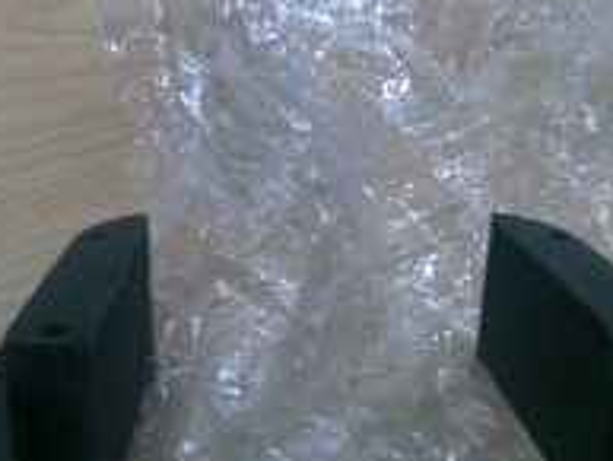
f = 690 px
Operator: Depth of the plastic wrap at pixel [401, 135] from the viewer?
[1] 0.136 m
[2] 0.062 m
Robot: 1
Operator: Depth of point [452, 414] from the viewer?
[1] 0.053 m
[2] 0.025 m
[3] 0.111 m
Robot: 3
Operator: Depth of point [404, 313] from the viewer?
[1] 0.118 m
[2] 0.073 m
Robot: 1
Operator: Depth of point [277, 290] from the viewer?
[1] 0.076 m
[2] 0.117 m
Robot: 2
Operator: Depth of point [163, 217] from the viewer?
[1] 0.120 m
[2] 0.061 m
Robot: 1
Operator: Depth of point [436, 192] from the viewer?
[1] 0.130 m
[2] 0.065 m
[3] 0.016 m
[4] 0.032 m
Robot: 1
